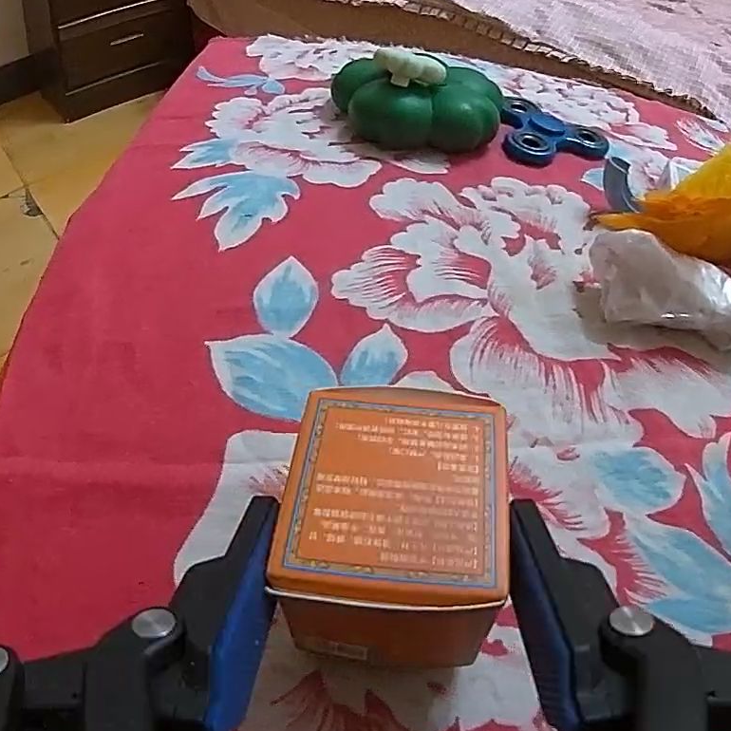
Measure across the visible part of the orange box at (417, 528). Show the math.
Real span ≈ 4.2 cm
Endpoints: (280, 516), (507, 536)
Span in the image = √((507 - 280)² + (536 - 516)²) = 228 px
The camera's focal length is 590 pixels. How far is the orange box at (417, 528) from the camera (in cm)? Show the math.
Depth = focal length · real span / span in the image = 590 · 4.2 / 228 = 10.9 cm
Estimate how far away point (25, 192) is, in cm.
109.5
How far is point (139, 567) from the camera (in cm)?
13.6
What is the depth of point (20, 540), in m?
0.133
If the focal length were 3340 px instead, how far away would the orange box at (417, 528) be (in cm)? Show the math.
Depth = focal length · real span / span in the image = 3340 · 4.2 / 228 = 61.5 cm
